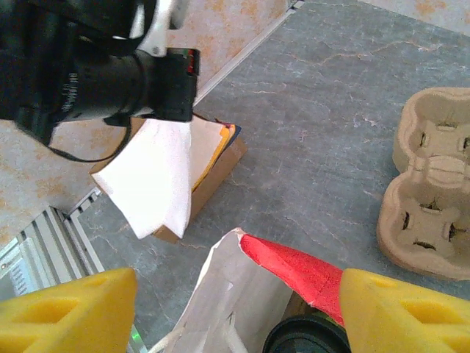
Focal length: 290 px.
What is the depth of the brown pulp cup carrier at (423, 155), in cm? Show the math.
Actual size ≈ 21.2 cm
Edge pixels: (423, 90), (423, 273)
Size in pixels = 273 - 90 = 183 px
Depth = focal length * actual size / size in pixels = 290 * 21.2 / 183 = 33.6 cm
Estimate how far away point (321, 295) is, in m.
0.16
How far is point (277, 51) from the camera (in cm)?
58.0
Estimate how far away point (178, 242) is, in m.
0.47
